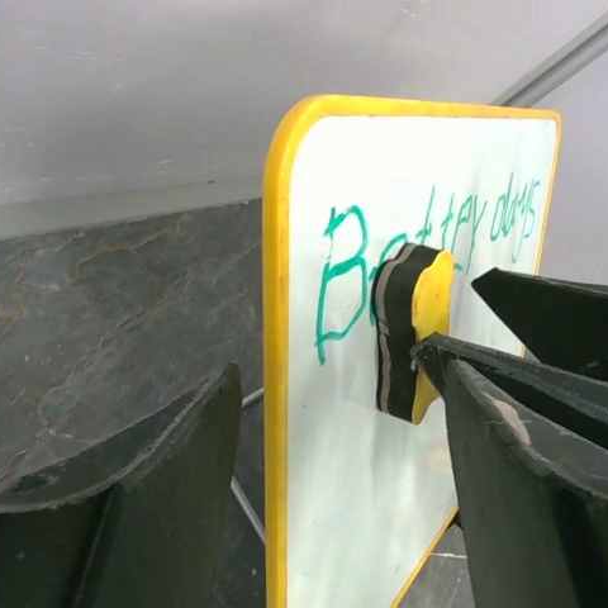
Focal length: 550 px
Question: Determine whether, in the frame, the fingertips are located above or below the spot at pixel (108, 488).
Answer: Above.

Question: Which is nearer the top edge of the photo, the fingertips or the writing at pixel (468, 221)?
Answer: The writing at pixel (468, 221).

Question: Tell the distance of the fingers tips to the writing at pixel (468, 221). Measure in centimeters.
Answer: 16.0 cm.

